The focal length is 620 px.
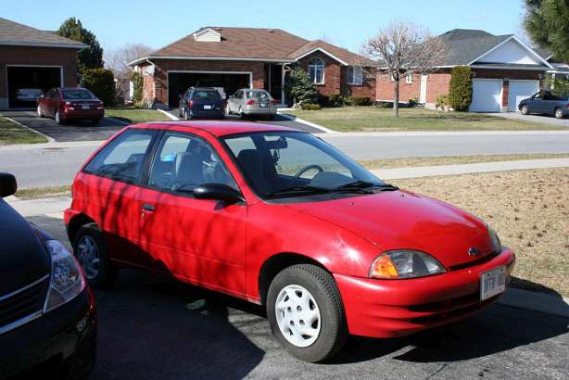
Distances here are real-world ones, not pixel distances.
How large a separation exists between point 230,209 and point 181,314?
43.2 inches

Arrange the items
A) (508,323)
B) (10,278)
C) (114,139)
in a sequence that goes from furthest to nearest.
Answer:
(114,139), (508,323), (10,278)

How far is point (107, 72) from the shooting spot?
3766cm

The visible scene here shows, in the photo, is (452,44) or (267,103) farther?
(452,44)

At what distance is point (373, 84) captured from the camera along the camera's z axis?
45.2 metres

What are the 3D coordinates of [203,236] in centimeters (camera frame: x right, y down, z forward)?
(-62, 36, 475)

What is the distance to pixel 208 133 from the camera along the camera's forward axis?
5.15 metres

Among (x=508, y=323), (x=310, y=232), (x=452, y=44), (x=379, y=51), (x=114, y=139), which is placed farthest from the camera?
(x=452, y=44)

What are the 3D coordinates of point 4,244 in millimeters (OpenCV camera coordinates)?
(-1561, 302, 3455)

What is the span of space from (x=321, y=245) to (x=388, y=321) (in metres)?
0.64

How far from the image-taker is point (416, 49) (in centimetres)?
3372

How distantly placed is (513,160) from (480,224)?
11987mm

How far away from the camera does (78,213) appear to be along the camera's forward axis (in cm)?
596

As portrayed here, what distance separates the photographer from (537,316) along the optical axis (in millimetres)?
5195

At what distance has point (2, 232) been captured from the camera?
3.59 metres

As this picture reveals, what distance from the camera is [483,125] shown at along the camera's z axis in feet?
106

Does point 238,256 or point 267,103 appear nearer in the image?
point 238,256

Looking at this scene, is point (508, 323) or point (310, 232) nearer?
point (310, 232)

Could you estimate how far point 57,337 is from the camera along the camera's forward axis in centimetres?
317

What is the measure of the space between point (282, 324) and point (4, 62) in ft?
109

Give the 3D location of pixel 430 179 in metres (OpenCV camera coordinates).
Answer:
(2.83, -0.21, 12.02)

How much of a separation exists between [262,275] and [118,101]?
45.4 meters

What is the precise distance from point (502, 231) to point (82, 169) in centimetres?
503
